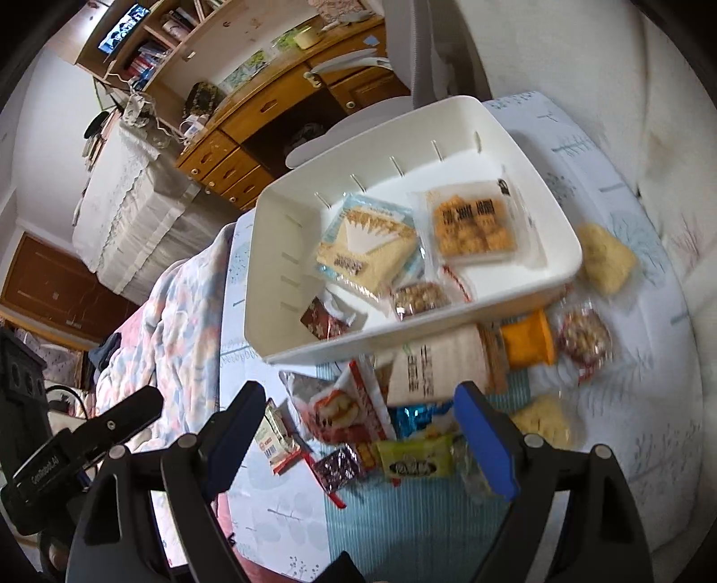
Measure the red-and-white packet @ <345, 408> to the orange-crumb packet @ <475, 224>, straight line.
A. 9.7cm
B. 20.1cm
B
Which is the closer of the two, the long beige packet @ <430, 363> or the beige cracker packet @ <368, 251>?
A. the long beige packet
B. the beige cracker packet
A
Which has the larger distance to the camera, point <149, 394> or the yellow-green packet @ <415, 462>?
A. the yellow-green packet @ <415, 462>
B. point <149, 394>
A
how far away is the red-and-white packet @ <345, 408> from the camera in this shot
A. 23.0cm
B. 11.5cm
C. 16.2cm
D. 8.1cm
A
What distance separates the orange packet @ <529, 343> from the camera?
A. 27.8cm
B. 13.5cm
C. 19.4cm
C
Say the depth of the white bin @ <287, 251>.
A. 20.6cm
B. 36.0cm
B
Tell me the distance from the viewpoint to the small nut packet @ <419, 298>.
A. 23.8cm
B. 7.9cm
C. 13.7cm
A
